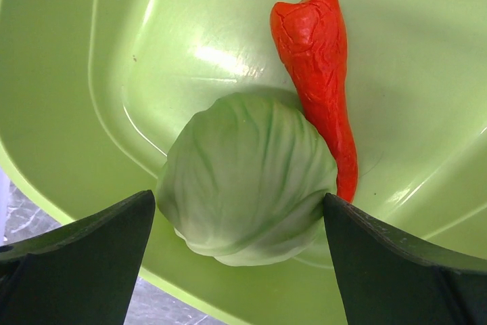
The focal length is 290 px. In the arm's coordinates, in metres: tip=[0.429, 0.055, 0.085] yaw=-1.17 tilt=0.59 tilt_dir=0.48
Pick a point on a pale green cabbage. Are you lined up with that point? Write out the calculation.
Pale green cabbage: at (248, 186)
Spot straight below the gripper: (238, 198)
Error right in the picture ≈ 0.006 m
Error up in the picture ≈ 0.012 m
Picture right, in the arm's axes = (cos(yaw), sin(yaw)) = (cos(-1.17), sin(-1.17)) = (0.390, -0.921)
Picture up, in the arm's axes = (-sin(yaw), cos(yaw)) = (0.921, 0.390)
Move = error right × picture right + error up × picture up = 0.006 × (0.390, -0.921) + 0.012 × (0.921, 0.390) = (0.013, -0.001) m
Target = tip + move = (0.429, 0.055) + (0.013, -0.001) = (0.442, 0.054) m
Length of the move = √(0.013² + (-0.001)²) = 0.013 m
Lined up (within 0.02 m)? 0.013 < 0.02, so yes
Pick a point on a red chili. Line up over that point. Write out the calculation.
Red chili: at (319, 88)
Spot straight below the gripper: (238, 198)
Error right in the picture ≈ 0.041 m
Error up in the picture ≈ 0.054 m
Picture right, in the arm's axes = (cos(yaw), sin(yaw)) = (cos(-1.17), sin(-1.17)) = (0.390, -0.921)
Picture up, in the arm's axes = (-sin(yaw), cos(yaw)) = (0.921, 0.390)
Move = error right × picture right + error up × picture up = 0.041 × (0.390, -0.921) + 0.054 × (0.921, 0.390) = (0.066, -0.017) m
Target = tip + move = (0.429, 0.055) + (0.066, -0.017) = (0.495, 0.038) m
Length of the move = √(0.066² + (-0.017)²) = 0.068 m
Already lined up (within 0.02 m)? 0.068 ≥ 0.02, so no
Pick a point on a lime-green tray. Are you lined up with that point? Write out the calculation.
Lime-green tray: at (437, 101)
Spot straight below the gripper: (238, 198)
Error right in the picture ≈ 0.124 m
Error up in the picture ≈ 0.045 m
Picture right, in the arm's axes = (cos(yaw), sin(yaw)) = (cos(-1.17), sin(-1.17)) = (0.390, -0.921)
Picture up, in the arm's axes = (-sin(yaw), cos(yaw)) = (0.921, 0.390)
Move = error right × picture right + error up × picture up = 0.124 × (0.390, -0.921) + 0.045 × (0.921, 0.390) = (0.090, -0.097) m
Target = tip + move = (0.429, 0.055) + (0.090, -0.097) = (0.519, -0.042) m
Length of the move = √(0.090² + (-0.097)²) = 0.132 m
Lined up (within 0.02 m)? 0.132 ≥ 0.02, so no
